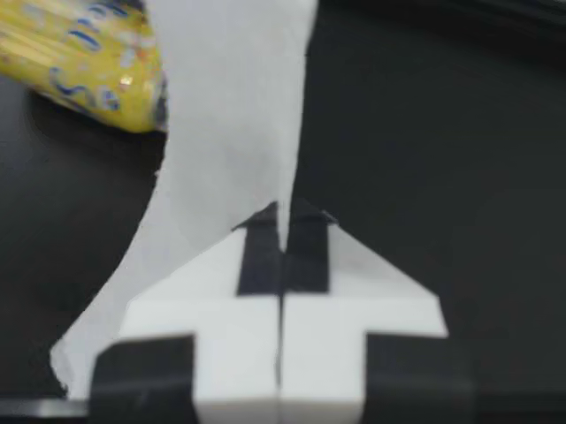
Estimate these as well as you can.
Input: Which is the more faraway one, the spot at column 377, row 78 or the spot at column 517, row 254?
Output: The more distant is the spot at column 377, row 78.
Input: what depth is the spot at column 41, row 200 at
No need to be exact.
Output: It's roughly 0.33 meters from the lens.
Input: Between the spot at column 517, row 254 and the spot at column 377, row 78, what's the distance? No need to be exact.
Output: approx 0.15 meters
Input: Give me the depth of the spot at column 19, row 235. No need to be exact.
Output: About 0.32 meters from the camera.
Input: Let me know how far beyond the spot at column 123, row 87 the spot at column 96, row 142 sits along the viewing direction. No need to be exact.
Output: Around 0.05 meters, I think.
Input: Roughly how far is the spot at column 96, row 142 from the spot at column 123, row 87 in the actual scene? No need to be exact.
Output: Just about 0.06 meters.
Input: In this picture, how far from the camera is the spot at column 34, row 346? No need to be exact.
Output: It's about 0.28 meters away.
